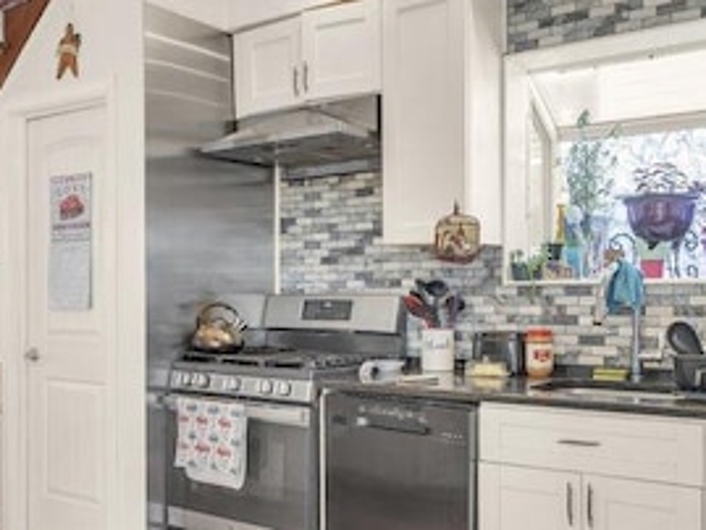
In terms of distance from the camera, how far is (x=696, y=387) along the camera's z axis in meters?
2.30

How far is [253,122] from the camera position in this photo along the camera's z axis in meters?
3.82

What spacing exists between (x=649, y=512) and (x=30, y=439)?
9.56 feet

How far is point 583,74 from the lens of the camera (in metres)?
3.29

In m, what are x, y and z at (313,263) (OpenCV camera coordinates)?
(-0.18, 0.00, 3.91)

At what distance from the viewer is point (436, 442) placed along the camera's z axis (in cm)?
266

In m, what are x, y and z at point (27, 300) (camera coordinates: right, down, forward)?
(-1.53, 0.18, 3.96)

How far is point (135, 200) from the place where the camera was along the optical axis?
137 inches

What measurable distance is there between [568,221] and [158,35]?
74.0 inches

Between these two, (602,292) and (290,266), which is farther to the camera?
(290,266)

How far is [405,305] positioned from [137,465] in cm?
131

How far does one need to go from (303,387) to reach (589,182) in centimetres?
141

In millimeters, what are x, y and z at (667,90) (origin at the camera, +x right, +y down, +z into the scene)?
(1211, -663, 3082)

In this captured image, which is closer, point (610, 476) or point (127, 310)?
point (610, 476)

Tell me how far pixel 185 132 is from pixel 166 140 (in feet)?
0.37

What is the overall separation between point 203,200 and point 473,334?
1.35 metres

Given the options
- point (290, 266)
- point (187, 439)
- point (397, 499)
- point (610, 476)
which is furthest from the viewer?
point (290, 266)

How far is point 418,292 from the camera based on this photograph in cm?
329

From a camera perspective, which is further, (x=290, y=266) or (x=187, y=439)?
(x=290, y=266)

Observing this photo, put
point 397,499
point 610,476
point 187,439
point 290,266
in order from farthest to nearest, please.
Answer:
point 290,266
point 187,439
point 397,499
point 610,476

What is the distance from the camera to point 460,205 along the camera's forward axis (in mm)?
3101

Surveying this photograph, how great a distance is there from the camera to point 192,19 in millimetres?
3693

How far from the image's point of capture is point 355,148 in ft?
11.4
